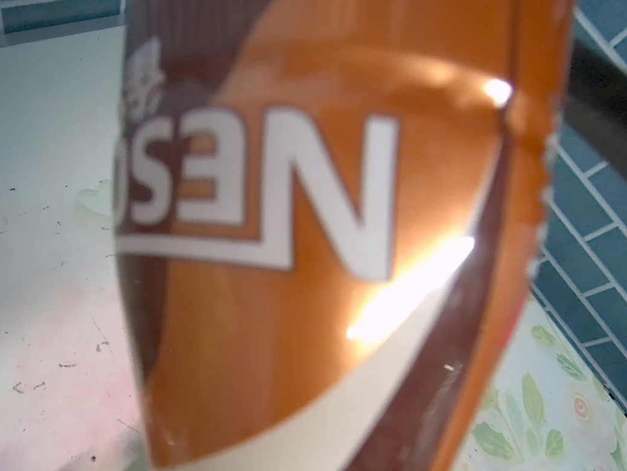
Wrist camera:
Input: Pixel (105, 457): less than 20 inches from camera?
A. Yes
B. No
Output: A
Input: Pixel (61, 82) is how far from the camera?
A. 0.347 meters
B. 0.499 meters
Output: A
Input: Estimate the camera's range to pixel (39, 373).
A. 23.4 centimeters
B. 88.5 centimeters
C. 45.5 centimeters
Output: A
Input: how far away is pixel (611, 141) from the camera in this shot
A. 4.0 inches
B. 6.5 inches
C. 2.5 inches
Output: A
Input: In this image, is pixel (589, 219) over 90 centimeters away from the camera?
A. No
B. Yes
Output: A
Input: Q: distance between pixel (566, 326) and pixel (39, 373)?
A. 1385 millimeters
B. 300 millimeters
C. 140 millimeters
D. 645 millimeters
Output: D
